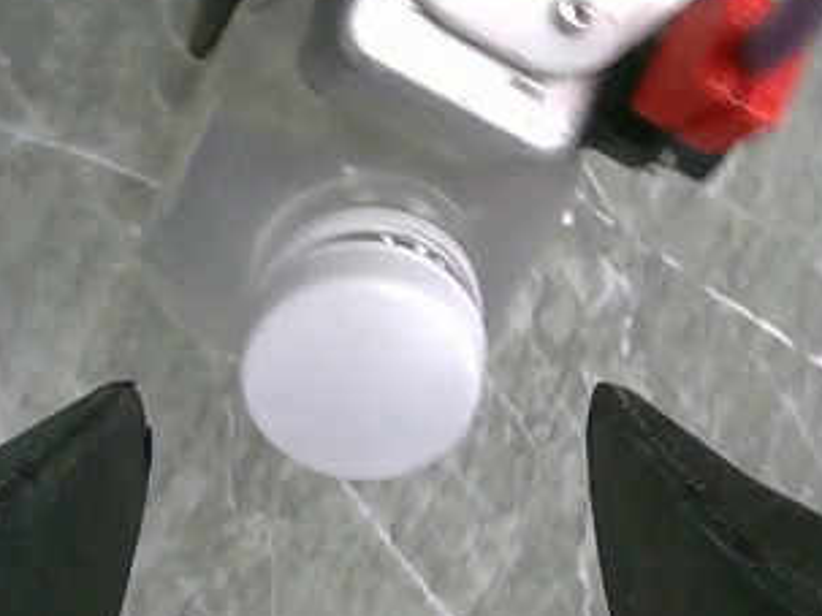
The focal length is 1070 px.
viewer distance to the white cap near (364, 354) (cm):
17
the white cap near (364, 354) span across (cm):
4
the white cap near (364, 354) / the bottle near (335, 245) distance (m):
0.02
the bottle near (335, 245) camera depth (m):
0.17
